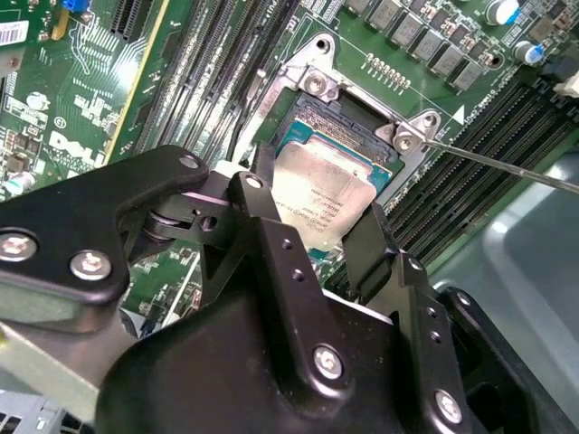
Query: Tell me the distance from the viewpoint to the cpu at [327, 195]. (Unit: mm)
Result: 147 millimeters
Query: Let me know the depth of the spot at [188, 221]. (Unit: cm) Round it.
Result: 11 centimeters
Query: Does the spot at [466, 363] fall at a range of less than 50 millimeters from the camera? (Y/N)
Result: N
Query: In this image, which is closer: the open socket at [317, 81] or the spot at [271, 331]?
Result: the spot at [271, 331]
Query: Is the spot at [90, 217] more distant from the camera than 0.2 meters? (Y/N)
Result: N
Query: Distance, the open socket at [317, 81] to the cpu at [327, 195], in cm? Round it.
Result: 5 centimeters
